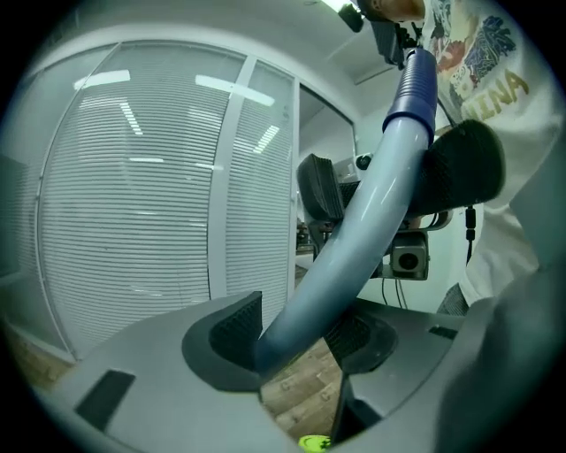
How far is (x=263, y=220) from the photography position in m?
0.783

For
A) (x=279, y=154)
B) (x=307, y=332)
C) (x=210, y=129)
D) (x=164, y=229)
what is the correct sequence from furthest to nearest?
1. (x=279, y=154)
2. (x=210, y=129)
3. (x=164, y=229)
4. (x=307, y=332)

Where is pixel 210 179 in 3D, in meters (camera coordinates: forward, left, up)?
(0.614, 0.395, 0.242)

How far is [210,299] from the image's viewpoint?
2.001 ft

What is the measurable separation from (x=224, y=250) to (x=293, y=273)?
49.1 cm

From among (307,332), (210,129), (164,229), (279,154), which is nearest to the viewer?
(307,332)

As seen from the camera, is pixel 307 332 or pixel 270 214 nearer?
pixel 307 332

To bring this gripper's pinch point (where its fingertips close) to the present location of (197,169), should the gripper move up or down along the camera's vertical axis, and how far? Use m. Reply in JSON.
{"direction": "up", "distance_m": 0.341}

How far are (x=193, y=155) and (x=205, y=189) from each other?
0.659 feet

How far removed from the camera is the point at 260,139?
75.7cm

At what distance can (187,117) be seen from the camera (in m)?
0.514

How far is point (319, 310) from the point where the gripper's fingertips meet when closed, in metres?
0.042

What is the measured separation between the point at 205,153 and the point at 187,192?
228mm

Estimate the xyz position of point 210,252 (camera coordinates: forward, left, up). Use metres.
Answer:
(0.622, 0.386, -0.137)

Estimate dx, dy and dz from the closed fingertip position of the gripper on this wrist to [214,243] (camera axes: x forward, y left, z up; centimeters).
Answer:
(52.2, 37.6, -3.8)

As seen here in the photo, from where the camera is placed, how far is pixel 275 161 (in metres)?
0.821

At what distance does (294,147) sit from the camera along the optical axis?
891 mm

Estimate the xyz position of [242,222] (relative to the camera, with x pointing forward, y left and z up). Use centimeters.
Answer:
(71.6, 24.2, 1.9)

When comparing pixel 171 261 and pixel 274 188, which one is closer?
pixel 171 261

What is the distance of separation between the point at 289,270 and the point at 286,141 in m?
0.913

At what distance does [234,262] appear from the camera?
0.692m

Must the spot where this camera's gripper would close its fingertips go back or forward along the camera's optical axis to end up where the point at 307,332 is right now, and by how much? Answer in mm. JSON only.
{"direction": "back", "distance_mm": 38}

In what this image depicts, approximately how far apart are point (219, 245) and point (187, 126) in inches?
26.72

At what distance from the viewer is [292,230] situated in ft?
2.934

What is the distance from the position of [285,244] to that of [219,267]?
0.422 m

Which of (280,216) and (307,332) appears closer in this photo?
(307,332)

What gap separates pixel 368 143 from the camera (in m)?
1.288
